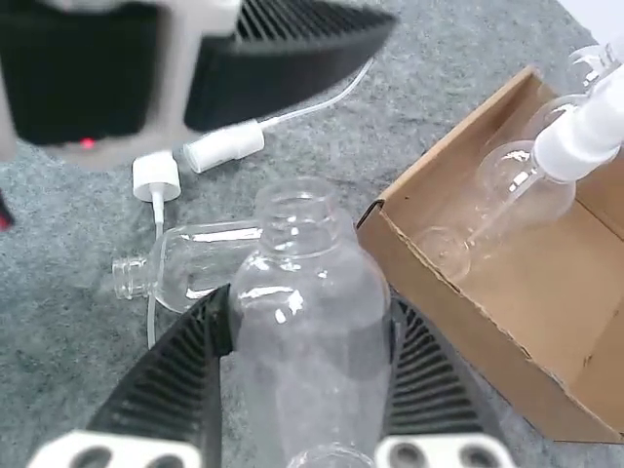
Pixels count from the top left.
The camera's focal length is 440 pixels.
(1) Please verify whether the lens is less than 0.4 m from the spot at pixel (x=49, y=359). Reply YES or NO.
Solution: YES
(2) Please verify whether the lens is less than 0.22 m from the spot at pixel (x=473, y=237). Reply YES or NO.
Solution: NO
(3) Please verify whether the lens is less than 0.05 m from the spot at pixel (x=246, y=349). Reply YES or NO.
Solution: NO
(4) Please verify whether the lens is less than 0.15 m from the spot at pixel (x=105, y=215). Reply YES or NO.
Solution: NO
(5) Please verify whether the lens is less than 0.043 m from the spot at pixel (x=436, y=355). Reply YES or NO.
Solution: NO
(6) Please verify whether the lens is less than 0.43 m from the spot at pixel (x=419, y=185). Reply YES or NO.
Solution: YES
